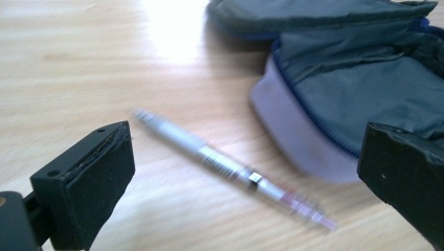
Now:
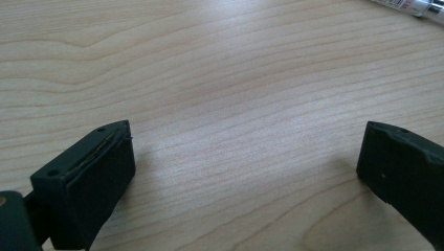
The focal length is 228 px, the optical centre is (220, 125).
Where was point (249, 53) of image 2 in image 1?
hidden
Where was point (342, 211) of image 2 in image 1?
out of view
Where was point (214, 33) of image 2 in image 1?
hidden
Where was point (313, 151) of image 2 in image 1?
out of view
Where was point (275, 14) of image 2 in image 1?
hidden
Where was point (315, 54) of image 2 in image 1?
[140, 237]
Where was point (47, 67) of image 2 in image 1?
out of view
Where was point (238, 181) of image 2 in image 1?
out of view
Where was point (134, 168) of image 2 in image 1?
on the gripper
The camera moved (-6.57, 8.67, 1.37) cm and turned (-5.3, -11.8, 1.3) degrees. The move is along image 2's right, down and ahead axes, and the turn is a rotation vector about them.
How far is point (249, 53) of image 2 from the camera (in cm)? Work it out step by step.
In image 1: hidden, so can't triangulate
Depth by eye ≈ 11.9 cm
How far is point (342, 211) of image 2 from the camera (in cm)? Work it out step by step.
In image 1: out of view, so can't triangulate
Depth by eye ≈ 8.7 cm
